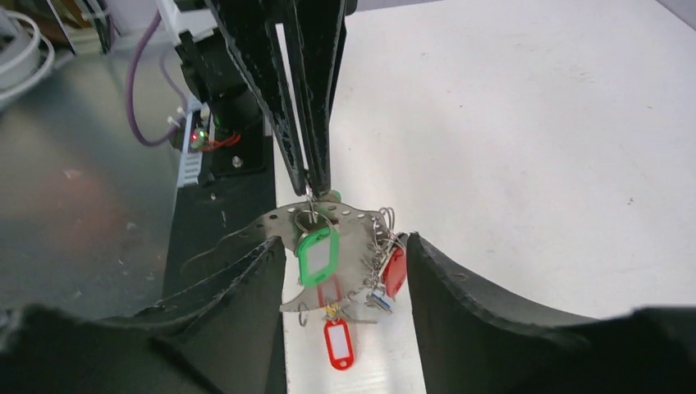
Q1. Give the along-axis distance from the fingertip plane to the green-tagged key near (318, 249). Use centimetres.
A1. 0.8 cm

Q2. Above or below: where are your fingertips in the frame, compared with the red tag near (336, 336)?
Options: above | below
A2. above

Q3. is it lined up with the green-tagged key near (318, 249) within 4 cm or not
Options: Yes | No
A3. Yes

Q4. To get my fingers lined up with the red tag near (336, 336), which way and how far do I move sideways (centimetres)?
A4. left 1.0 cm

